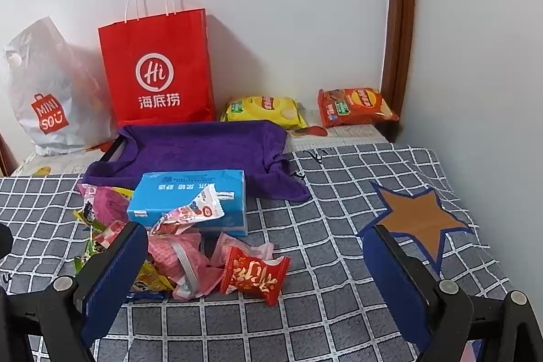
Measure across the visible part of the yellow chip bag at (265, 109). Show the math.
Physical span: about 17.0 cm
Endpoints: (226, 105), (300, 114)
Apparent span = sqrt((300 - 226)^2 + (114 - 105)^2) = 75 px
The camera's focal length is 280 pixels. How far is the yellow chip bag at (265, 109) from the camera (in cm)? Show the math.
Distance = focal length * physical span / apparent span = 280 * 17.0 / 75 = 63.5 cm
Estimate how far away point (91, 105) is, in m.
0.565
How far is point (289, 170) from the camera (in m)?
0.477
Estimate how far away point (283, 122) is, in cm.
62.5
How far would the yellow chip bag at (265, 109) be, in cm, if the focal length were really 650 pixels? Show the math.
Distance = focal length * physical span / apparent span = 650 * 17.0 / 75 = 147.3 cm
